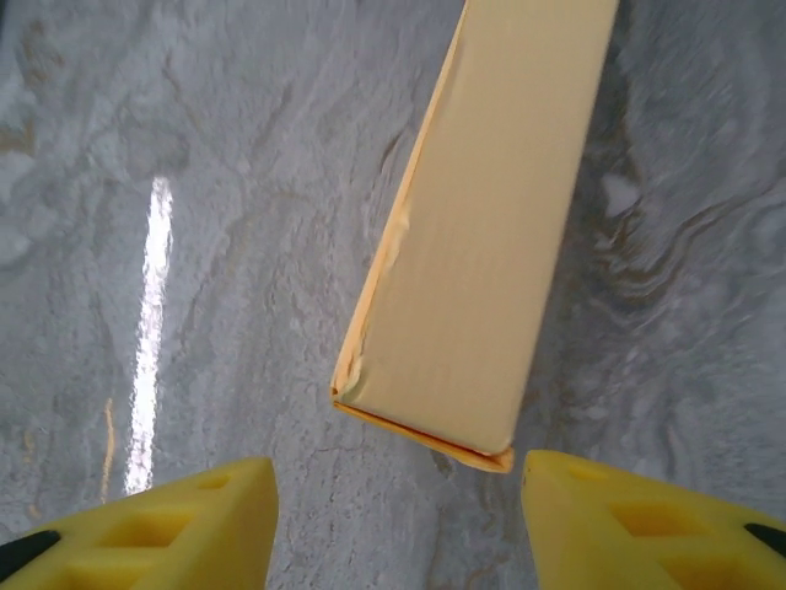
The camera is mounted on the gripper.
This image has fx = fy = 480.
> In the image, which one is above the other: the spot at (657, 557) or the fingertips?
The fingertips appear above the spot at (657, 557) in the image.
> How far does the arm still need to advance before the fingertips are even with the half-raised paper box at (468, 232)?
Approx. 4.6 cm.
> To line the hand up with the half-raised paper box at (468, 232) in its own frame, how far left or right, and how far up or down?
Go 1.8 cm right and 3.5 cm up.
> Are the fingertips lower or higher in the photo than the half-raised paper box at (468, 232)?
In the photo, the fingertips appear lower than the half-raised paper box at (468, 232).
